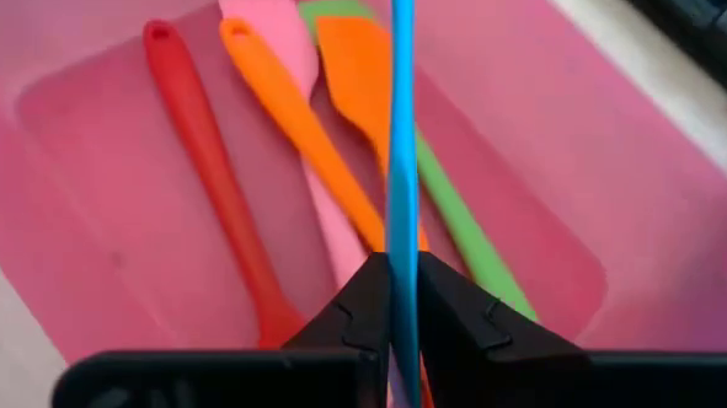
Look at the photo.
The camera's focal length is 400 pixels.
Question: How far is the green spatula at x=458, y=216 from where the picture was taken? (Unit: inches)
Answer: 7.1in

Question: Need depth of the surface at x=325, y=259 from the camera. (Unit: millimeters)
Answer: 171mm

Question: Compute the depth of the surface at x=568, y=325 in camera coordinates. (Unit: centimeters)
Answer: 18.3cm

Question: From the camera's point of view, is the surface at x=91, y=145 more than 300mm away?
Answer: No

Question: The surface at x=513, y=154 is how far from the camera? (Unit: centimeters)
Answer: 21.2cm

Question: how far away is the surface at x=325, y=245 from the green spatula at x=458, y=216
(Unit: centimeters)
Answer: 6.1cm

